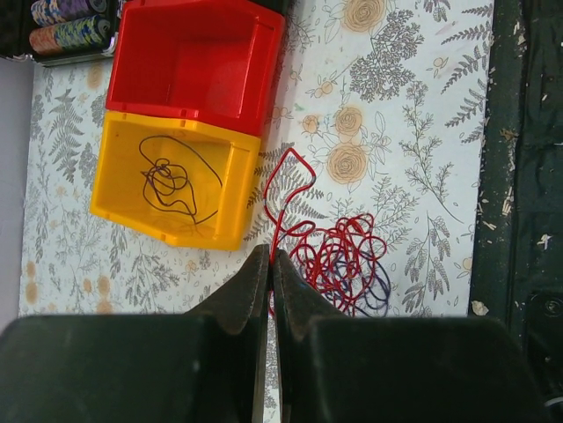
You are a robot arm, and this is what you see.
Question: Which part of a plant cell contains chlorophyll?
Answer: The chloroplast

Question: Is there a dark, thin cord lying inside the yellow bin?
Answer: Yes, there is.

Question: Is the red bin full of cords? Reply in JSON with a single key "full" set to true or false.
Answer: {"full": false}

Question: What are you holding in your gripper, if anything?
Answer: A red string or cord

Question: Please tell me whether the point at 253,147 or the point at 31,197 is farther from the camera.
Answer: point at 31,197

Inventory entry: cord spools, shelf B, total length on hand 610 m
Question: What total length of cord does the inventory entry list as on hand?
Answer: The entry lists 610 m of cord on hand.

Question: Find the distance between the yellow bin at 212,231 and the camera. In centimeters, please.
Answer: 38.5

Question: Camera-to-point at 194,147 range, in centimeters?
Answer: 41.9

